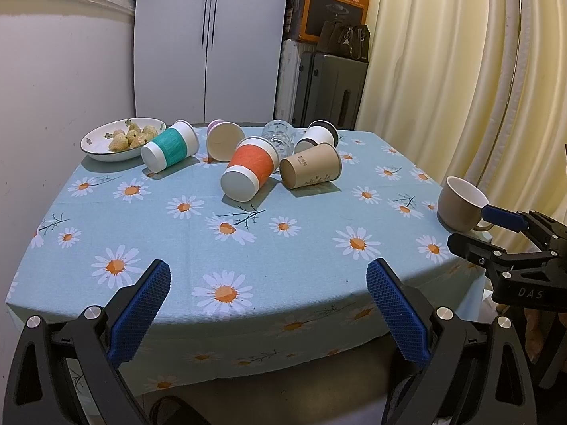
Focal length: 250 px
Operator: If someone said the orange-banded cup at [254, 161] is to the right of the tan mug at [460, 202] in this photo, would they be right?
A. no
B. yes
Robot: A. no
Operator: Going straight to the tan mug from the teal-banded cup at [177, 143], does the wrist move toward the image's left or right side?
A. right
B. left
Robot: A. right
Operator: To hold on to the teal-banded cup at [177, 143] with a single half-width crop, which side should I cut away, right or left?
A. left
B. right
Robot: B. right
